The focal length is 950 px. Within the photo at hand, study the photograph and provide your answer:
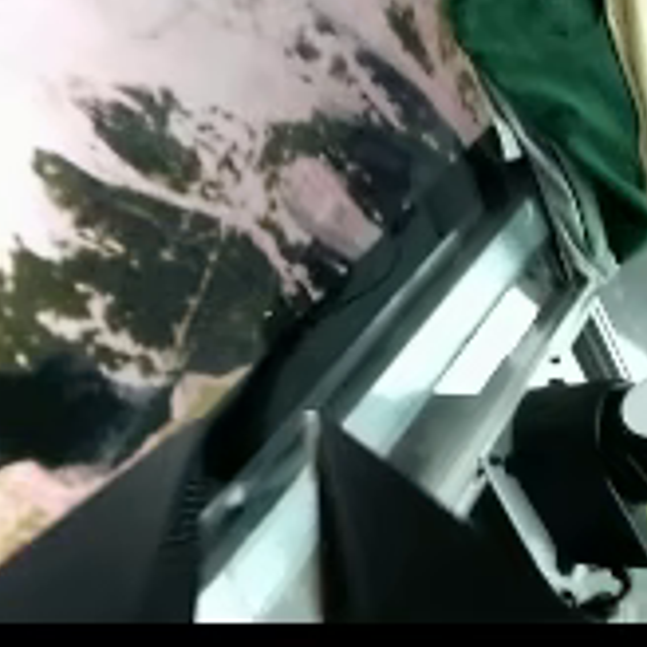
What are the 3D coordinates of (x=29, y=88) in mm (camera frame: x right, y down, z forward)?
(-168, -135, 530)

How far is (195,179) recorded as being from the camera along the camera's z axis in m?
0.609

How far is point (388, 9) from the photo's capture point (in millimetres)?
774

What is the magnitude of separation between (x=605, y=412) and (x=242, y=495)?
0.924 ft

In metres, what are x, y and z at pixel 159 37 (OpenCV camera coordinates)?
(-0.106, -0.185, 0.603)

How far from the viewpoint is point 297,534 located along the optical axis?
589 millimetres

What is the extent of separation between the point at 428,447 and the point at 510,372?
12.5 centimetres

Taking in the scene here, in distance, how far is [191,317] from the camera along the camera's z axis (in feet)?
1.943

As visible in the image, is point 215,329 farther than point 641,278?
No

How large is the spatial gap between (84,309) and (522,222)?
1.404 ft

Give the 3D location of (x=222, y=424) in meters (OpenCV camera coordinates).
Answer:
(-0.064, 0.064, 0.598)

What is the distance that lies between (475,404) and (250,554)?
253 millimetres

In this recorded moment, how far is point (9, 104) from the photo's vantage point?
52.1 cm

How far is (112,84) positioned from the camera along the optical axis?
57.2 cm

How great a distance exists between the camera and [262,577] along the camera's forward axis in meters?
0.564

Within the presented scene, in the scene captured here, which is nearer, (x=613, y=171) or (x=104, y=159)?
(x=104, y=159)

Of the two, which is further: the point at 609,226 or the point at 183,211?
the point at 609,226

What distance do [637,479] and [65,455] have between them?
1.307ft

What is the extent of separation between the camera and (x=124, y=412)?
0.548 m

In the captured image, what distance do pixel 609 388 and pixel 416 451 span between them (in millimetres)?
153

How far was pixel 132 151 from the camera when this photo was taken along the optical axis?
1.892ft
